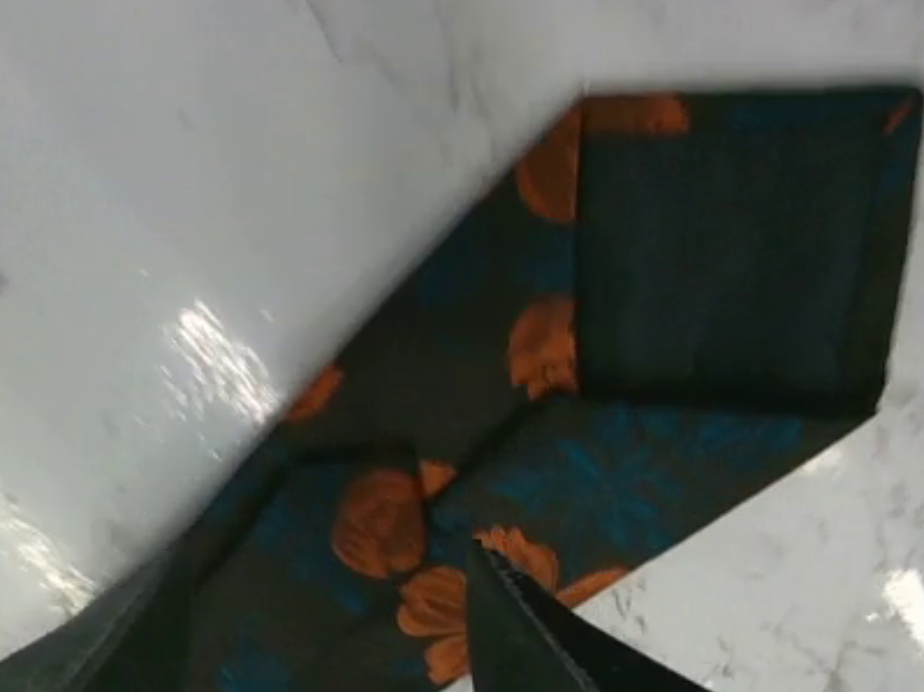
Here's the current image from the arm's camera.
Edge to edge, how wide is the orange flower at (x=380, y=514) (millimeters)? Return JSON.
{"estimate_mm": 19}
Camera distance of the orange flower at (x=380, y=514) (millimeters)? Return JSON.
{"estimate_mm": 193}
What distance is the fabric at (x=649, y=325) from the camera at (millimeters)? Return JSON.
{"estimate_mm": 171}
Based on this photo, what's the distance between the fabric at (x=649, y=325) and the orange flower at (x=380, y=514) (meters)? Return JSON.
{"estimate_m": 0.066}
